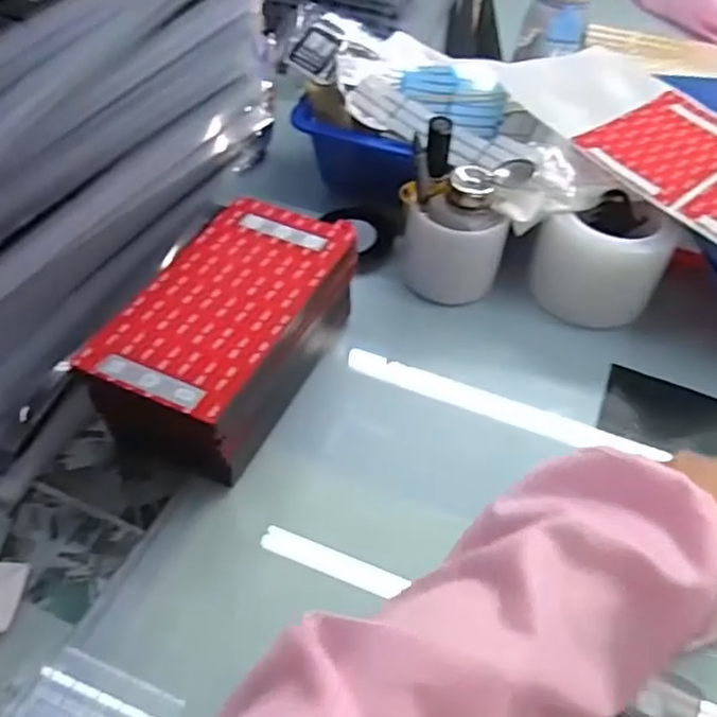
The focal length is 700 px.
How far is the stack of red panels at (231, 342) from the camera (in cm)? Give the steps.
Opposite edges: (300, 213), (136, 447)
True size ≈ 20.7 cm
Apparent size = √((300 − 136)² + (447 − 213)²) = 286 px
Distance from the camera = focal length × true size ÷ apparent size = 700 × 20.7 ÷ 286 = 50.7 cm
